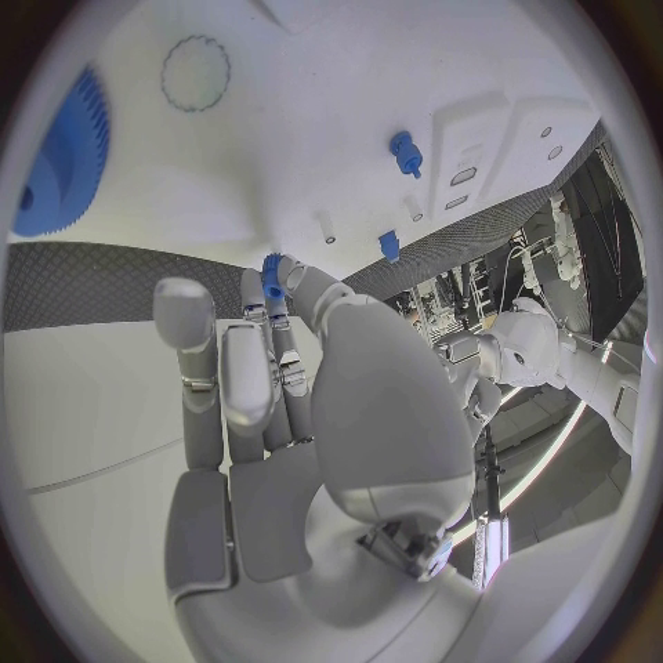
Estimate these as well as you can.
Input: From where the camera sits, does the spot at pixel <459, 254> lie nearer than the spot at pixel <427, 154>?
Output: nope
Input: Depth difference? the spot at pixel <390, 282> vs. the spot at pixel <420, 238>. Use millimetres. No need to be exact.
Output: approx. 192 mm
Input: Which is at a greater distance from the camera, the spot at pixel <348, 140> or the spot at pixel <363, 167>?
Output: the spot at pixel <363, 167>
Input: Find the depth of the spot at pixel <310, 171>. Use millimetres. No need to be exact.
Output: approx. 88 mm
